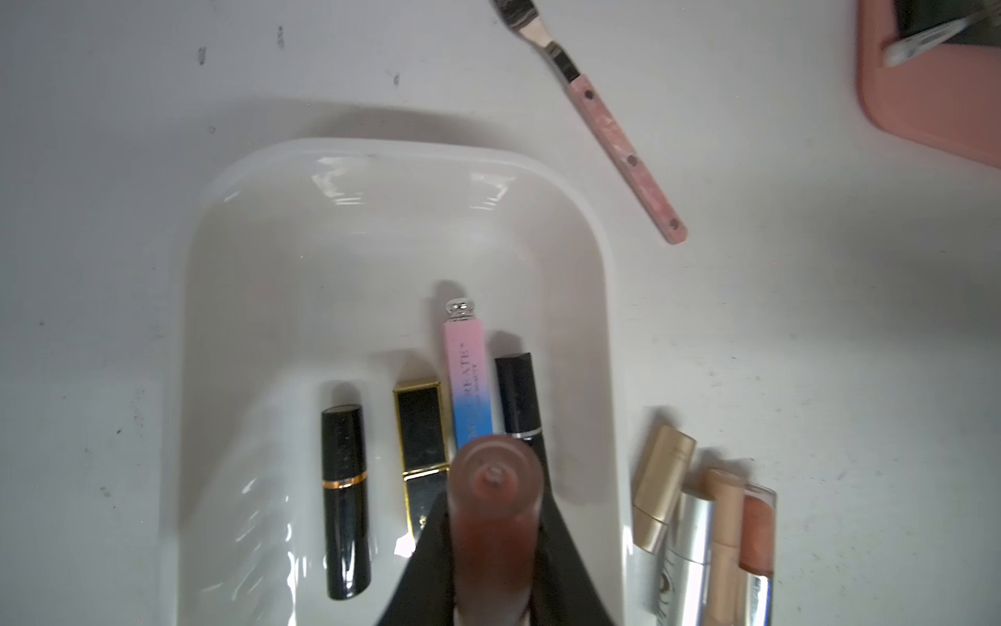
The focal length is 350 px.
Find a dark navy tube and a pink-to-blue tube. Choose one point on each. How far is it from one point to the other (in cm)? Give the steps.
Dark navy tube: at (519, 395), depth ≈ 18.1 cm
Pink-to-blue tube: at (468, 380), depth ≈ 17.4 cm
Offset across the image ≈ 2.7 cm
Depth offset = 18.1 - 17.4 = 0.7 cm
Straight-line distance = √(offset across the image² + depth offset²) = √(2.7² + 0.7²) = 2.8 cm
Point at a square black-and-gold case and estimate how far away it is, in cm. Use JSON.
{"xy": [419, 428], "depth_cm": 16.5}
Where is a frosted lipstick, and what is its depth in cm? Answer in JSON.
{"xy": [496, 503], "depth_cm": 6.5}
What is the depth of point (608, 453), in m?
0.145
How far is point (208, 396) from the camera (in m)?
0.125
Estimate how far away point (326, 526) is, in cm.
16.2
